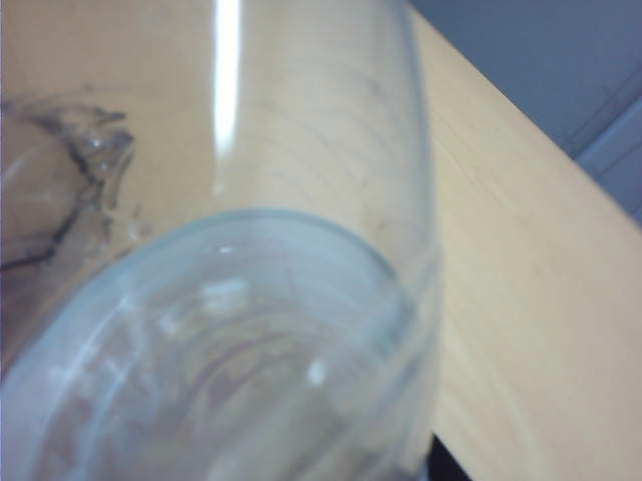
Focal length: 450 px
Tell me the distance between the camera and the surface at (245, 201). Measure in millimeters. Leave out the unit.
315
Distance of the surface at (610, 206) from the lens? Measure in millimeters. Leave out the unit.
532
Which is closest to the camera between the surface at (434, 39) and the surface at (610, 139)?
surface at (434, 39)
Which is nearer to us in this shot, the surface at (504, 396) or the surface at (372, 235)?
surface at (504, 396)
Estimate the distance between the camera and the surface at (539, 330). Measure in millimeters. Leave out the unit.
348
